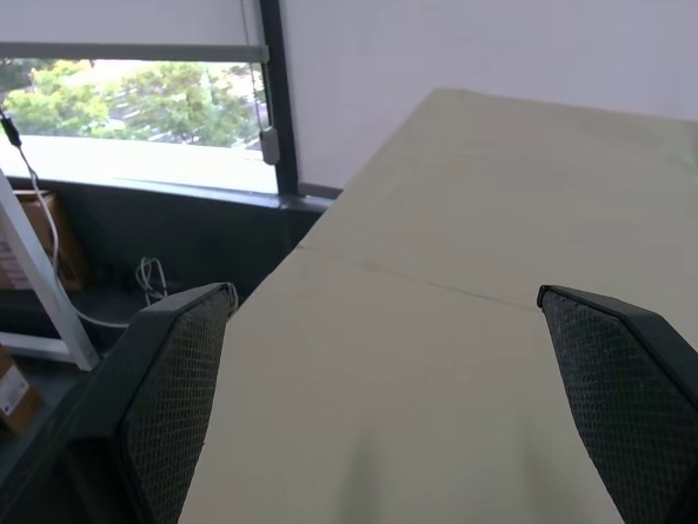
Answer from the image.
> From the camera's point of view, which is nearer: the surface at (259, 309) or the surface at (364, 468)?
the surface at (364, 468)
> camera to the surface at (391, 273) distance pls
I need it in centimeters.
approx. 34.6 cm
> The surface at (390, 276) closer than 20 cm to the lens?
no
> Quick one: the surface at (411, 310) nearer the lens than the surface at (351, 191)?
yes
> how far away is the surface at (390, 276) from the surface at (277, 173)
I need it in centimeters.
approx. 74.1 cm
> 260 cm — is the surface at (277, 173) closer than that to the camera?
yes
